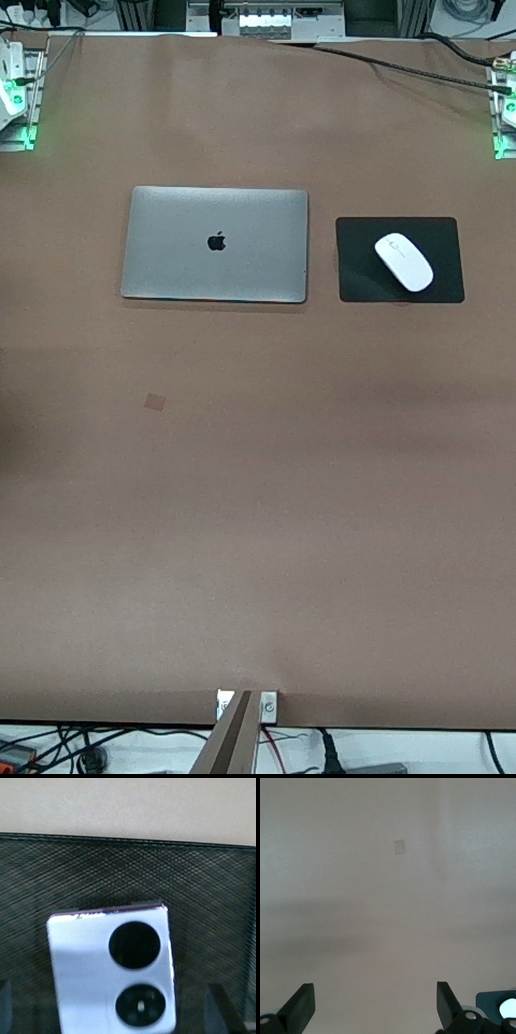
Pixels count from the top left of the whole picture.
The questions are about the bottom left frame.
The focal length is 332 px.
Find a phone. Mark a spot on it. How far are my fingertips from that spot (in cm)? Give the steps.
Where the fingertips would meet: at (110, 989), depth ≈ 16.4 cm
Phone: at (111, 973), depth ≈ 20.5 cm
Ahead = object depth - fingertip depth = 20.5 - 16.4 = 4.1 cm
Right of the fingertips ≈ -0.2 cm
Down from the fingertips ≈ 0.5 cm
Distance = √(ahead² + right² + down²) = √(4.1² + (-0.2)² + 0.5²) = 4.1 cm
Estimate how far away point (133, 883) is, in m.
0.284
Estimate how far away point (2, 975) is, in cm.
28.2
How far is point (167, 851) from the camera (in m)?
0.283
